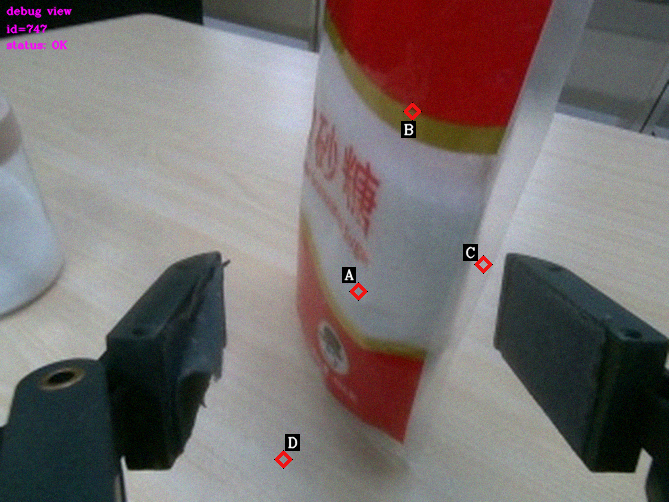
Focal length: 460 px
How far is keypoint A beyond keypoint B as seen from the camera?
4.3 cm farther.
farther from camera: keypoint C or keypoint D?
The more distant is keypoint D.
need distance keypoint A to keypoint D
Around 8.1 cm.
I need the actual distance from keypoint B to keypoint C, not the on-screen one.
Estimated: 4.6 cm.
